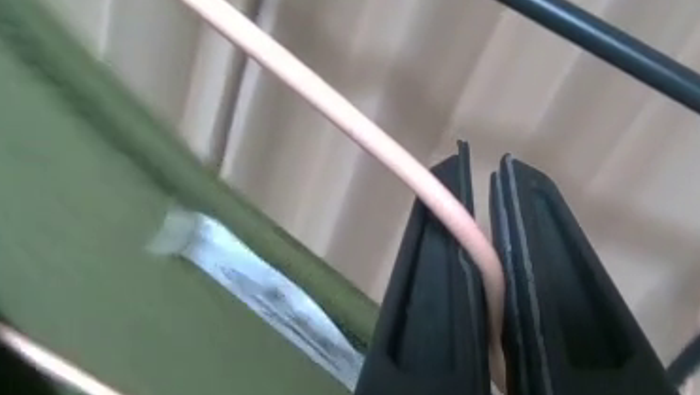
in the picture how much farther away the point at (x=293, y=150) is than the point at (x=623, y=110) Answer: ~189 mm
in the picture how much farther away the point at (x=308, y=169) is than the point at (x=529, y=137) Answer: ~140 mm
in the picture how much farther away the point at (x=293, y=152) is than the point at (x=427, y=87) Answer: ~117 mm
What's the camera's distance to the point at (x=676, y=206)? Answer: ~598 mm
